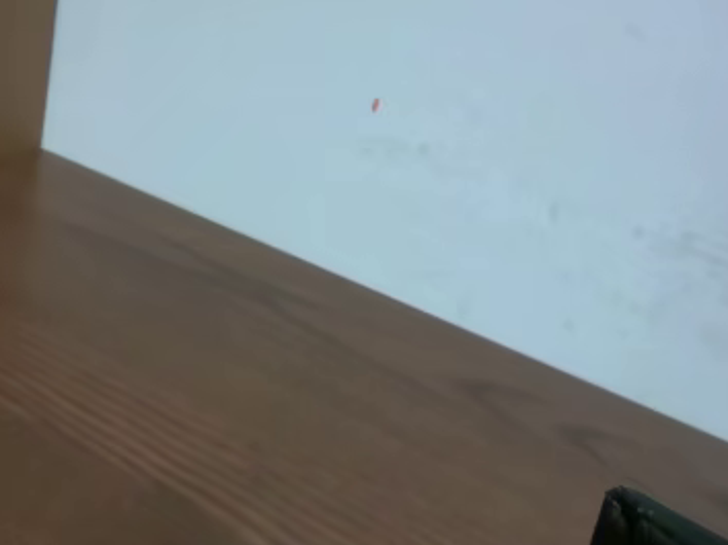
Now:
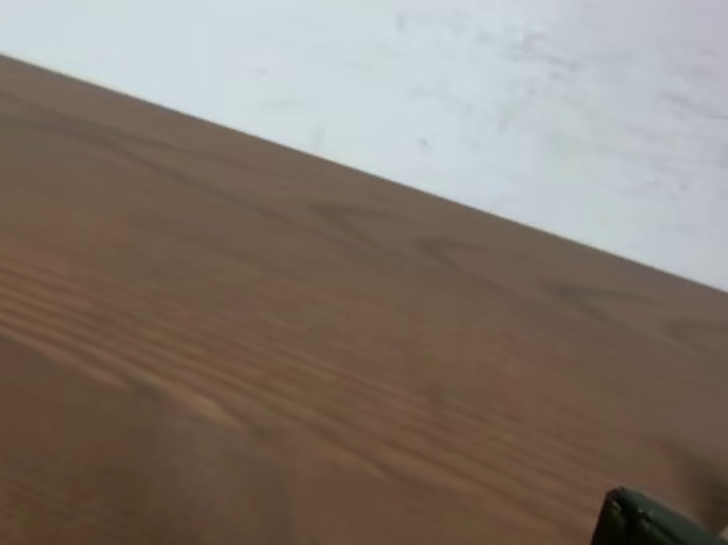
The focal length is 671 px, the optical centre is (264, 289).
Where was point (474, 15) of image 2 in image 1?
[629, 211]
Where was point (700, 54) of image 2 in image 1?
out of view
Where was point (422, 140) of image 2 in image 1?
[569, 323]
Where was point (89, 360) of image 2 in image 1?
[242, 521]
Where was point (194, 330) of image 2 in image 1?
[339, 500]
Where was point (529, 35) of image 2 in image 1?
[687, 235]
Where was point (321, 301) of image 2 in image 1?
[463, 483]
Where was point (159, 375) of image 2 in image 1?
out of view
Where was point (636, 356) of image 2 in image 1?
out of view
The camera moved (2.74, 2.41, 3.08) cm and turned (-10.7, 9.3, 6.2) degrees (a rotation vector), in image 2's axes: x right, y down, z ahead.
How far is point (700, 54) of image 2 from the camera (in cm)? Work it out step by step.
Same point in image 1: out of view, so can't triangulate
Depth ≈ 50.8 cm
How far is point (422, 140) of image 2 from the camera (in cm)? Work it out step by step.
Same point in image 1: (569, 323)
Lens distortion: small
Corrected for the turn = (569, 323) rotated by (10.7, -9.3, -6.2) degrees = (443, 173)
Shift in y = 173 - 140 = 33 px
Pixels from centre = 173 - 289 = -116 px
Depth = (focal length * move down - pixels from centre * move ahead) / shift = (671 * 2.41 - (-116) * 3.08) / 33 = (1617.11 - (-357.28)) / 33 = 1974.39 / 33 = 59.8 cm
